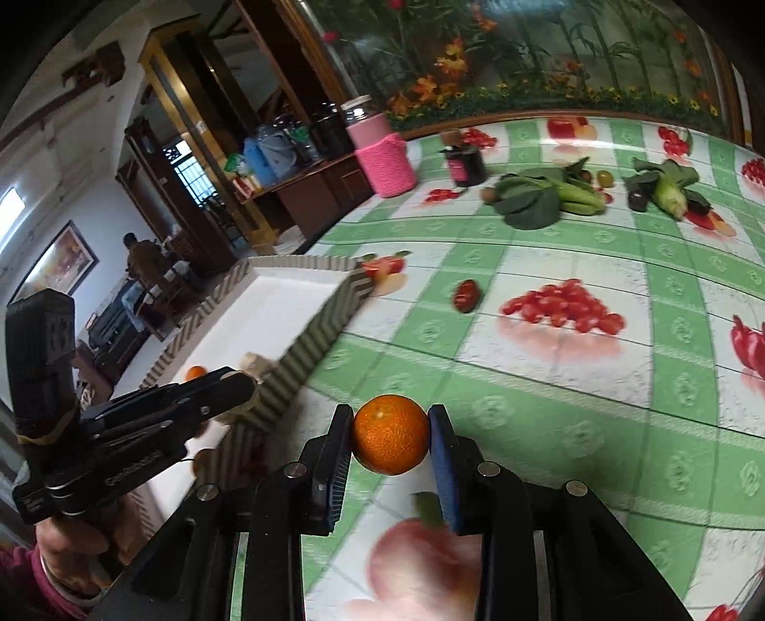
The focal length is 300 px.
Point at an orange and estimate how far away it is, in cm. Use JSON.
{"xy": [391, 430], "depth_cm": 10.2}
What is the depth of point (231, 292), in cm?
37.8
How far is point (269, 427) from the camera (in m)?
0.218
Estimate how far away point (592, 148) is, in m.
0.314
